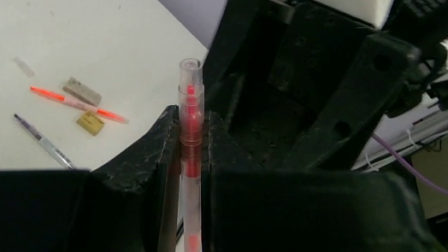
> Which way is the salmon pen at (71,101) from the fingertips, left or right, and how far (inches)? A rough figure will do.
left by 7 inches
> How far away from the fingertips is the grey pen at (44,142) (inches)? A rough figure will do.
about 13 inches
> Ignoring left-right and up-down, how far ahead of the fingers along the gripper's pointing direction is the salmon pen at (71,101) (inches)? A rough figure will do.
about 8 inches
